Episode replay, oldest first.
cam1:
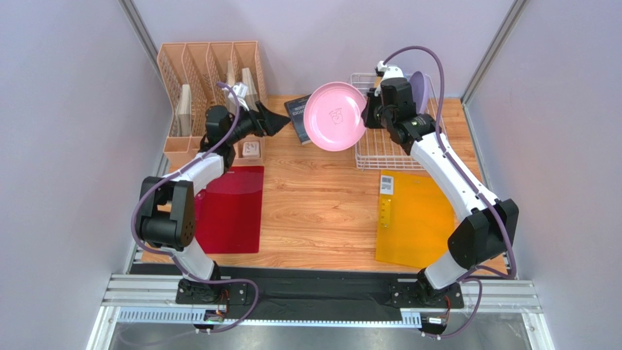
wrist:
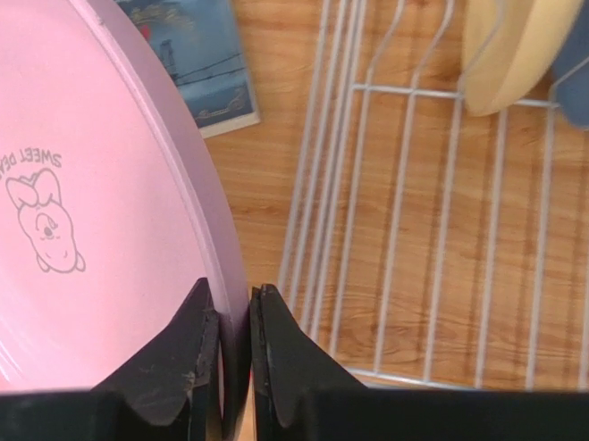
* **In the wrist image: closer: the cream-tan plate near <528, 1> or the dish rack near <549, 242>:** the cream-tan plate
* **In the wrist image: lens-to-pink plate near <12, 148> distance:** 18.2 cm
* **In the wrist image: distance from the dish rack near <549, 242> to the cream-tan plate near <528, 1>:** 18.0 cm
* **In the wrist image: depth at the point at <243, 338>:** 12.1 cm
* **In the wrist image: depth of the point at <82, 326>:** 19.4 cm
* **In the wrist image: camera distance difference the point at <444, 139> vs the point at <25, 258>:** 21.4 cm
